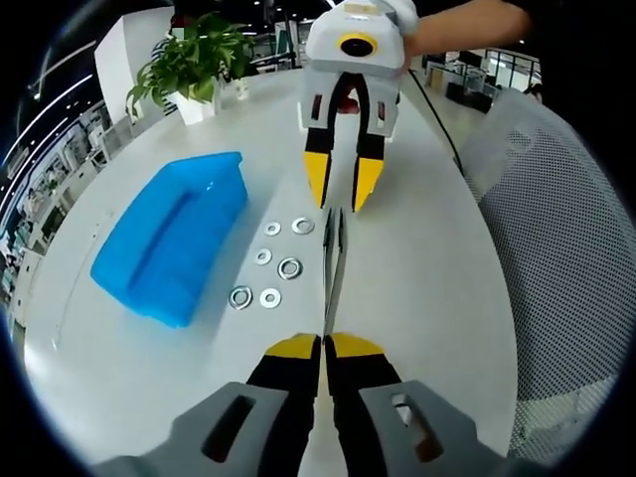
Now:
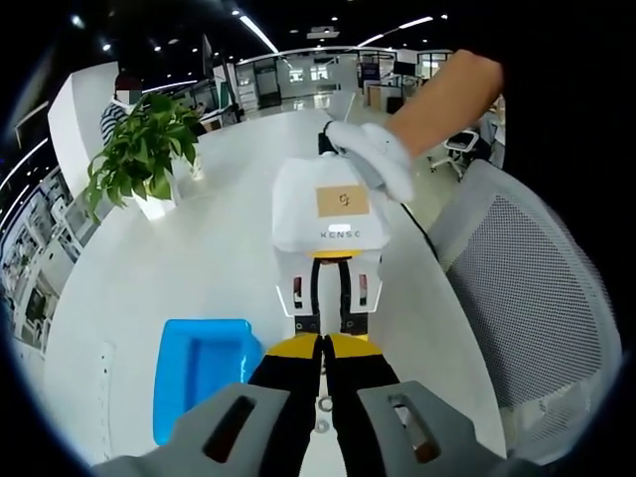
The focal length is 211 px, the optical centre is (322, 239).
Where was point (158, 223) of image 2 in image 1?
[194, 126]
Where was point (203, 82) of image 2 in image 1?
[263, 36]
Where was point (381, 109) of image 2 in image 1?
[440, 92]
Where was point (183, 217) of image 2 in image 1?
[220, 120]
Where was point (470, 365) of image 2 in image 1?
[490, 288]
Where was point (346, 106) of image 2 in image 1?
hidden
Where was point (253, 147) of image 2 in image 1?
[303, 82]
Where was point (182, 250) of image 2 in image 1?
[209, 138]
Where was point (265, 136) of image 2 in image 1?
hidden
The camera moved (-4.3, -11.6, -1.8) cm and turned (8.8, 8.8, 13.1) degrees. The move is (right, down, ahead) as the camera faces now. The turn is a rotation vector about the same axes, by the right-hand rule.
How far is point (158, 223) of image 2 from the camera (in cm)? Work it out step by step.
Match in image 1: (194, 126)
Lens distortion: too large to triangulate
Depth by eye ≈ 45.5 cm
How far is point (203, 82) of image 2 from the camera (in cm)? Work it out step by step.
Match in image 1: (263, 36)
Lens distortion: too large to triangulate
Depth by eye ≈ 368.2 cm
